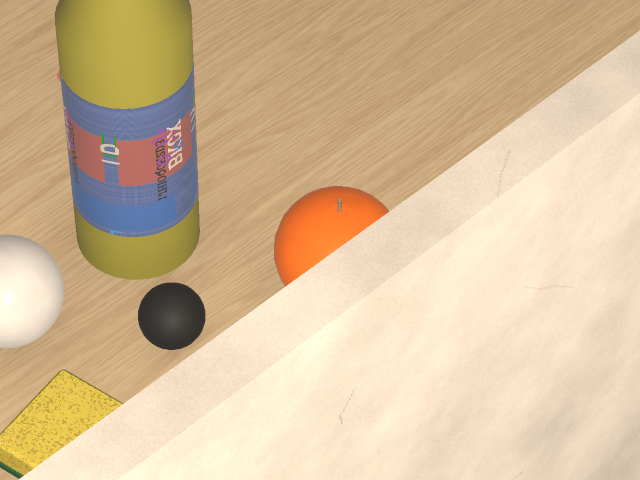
Please tell me the depth of point (174, 279) as seen from the camera. No need to be exact.
=> Looks like 1.4 m.
Camera distance of the ball @ (171, 316)? No need to be exact.
=> 1.3 m, roughly.
Estimate the distance between the camera and point (223, 174). No need to be exact.
=> Approximately 1.4 m.
How far does the camera sit from point (474, 46)? No need to be exact.
=> I'd estimate 1.5 m.
How much distance separates the camera from point (82, 231)? No need to be exact.
=> Point (82, 231) sits about 1.4 m away.
Which one is farther, camera-wise: point (167, 157) or point (625, 119)?
=> The farther one is point (167, 157).
